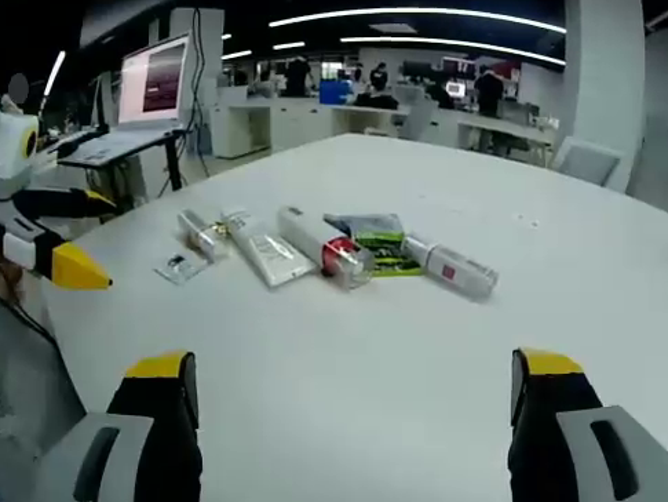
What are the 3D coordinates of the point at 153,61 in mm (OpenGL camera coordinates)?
(-501, 490, -550)

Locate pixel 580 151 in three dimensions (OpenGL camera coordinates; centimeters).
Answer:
(92.7, 35.6, -75.9)

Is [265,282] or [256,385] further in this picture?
[265,282]

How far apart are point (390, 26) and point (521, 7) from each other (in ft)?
7.542

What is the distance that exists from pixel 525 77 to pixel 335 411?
5.378 meters

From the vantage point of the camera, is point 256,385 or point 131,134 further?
point 131,134

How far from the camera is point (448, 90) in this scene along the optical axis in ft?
12.835

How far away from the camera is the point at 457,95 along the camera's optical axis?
3.882 m

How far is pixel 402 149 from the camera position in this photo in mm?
937

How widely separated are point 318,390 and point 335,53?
563.4 cm

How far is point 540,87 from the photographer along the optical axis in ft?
11.013

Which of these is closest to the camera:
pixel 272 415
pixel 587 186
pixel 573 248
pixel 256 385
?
pixel 272 415

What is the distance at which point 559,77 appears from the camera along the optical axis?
3076mm

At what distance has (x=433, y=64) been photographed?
13.356ft

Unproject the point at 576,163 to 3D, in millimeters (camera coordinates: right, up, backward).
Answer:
(928, 316, -796)

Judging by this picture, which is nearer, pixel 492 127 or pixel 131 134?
pixel 131 134

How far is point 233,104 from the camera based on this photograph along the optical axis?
3.172 meters

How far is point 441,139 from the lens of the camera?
2035 millimetres

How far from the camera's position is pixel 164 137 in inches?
21.80

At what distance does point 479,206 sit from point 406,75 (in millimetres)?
4779

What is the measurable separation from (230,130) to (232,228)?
11.485 feet

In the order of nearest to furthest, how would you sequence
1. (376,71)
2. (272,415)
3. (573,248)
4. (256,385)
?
1. (272,415)
2. (256,385)
3. (573,248)
4. (376,71)

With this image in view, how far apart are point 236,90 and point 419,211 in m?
3.580
